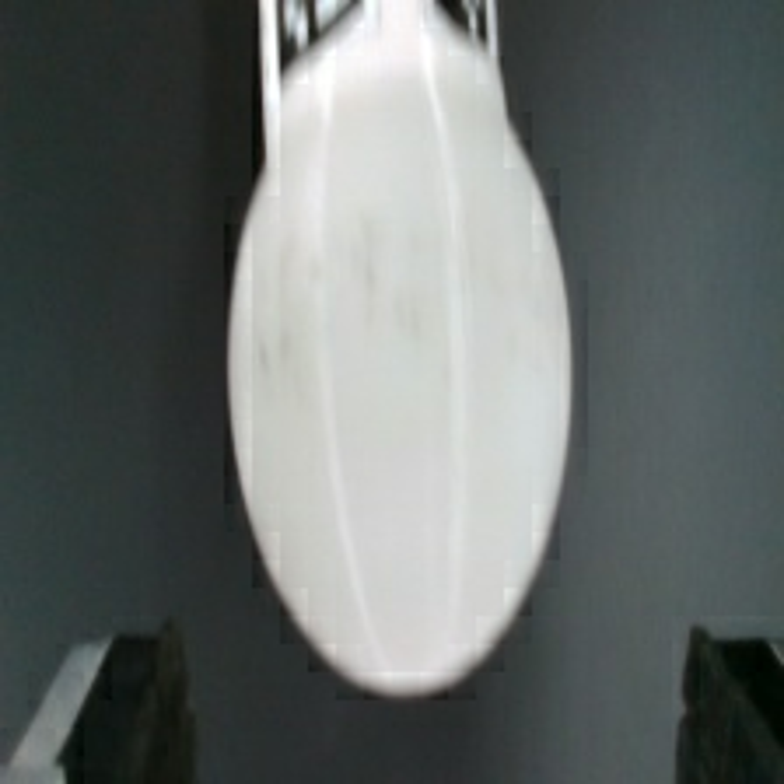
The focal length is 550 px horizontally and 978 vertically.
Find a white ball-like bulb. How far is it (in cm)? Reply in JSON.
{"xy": [397, 369], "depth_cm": 7.9}
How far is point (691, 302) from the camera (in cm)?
14.1
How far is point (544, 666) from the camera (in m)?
0.13
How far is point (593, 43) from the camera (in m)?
0.14
